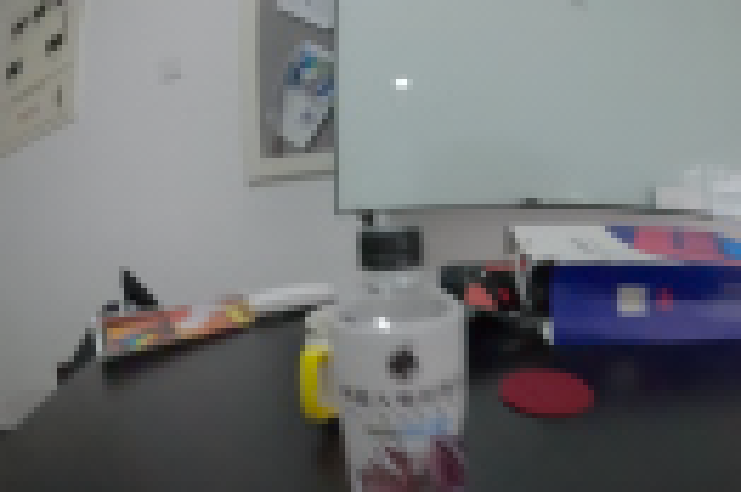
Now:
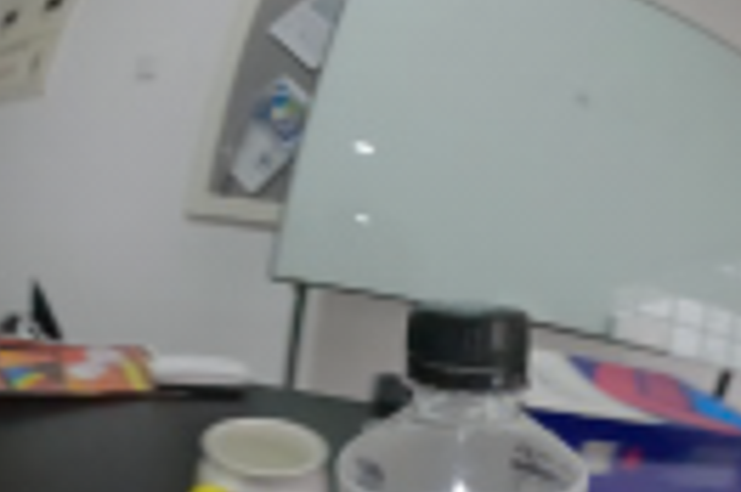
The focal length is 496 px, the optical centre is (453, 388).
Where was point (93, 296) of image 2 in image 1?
[177, 274]
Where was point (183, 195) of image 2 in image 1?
[241, 166]
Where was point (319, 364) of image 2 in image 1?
hidden
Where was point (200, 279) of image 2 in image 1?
[275, 234]
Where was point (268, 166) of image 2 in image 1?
[312, 122]
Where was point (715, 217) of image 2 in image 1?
[731, 86]
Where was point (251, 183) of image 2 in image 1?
[301, 140]
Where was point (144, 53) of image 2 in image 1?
[164, 56]
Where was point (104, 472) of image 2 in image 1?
[228, 380]
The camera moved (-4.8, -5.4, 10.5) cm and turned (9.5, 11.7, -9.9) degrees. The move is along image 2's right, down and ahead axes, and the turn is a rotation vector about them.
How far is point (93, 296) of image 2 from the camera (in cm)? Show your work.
Match in image 1: (177, 274)
Lens distortion: too large to triangulate
Depth: about 118.7 cm
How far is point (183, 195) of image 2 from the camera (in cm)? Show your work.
Match in image 1: (241, 166)
Lens distortion: too large to triangulate
Depth: about 115.9 cm
